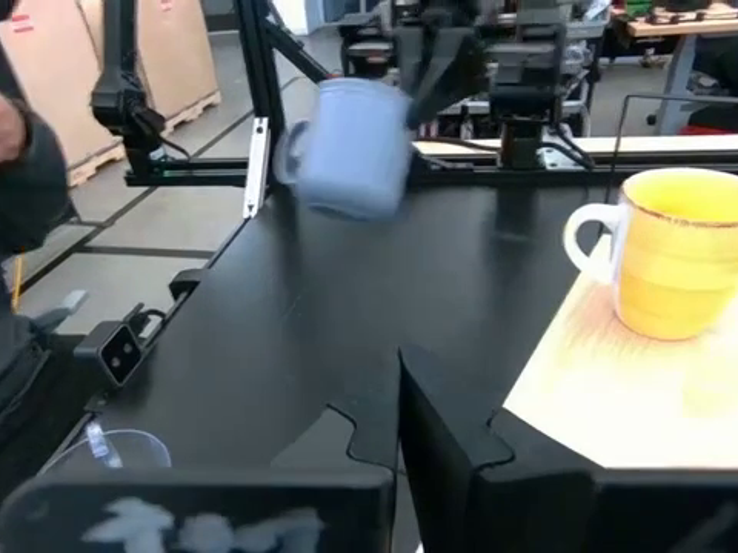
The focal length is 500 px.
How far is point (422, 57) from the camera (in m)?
0.383
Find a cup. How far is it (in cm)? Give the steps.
Pixel: (691, 220)
Opposite edges: (630, 177), (731, 297)
Size in the image = √((731 − 630)² + (297 − 177)²) = 157 px
True size ≈ 10.0 cm
Depth = focal length × true size / size in the image = 500 × 10.0 / 157 = 31.8 cm
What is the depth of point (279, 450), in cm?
36.5
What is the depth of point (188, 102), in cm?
354.9
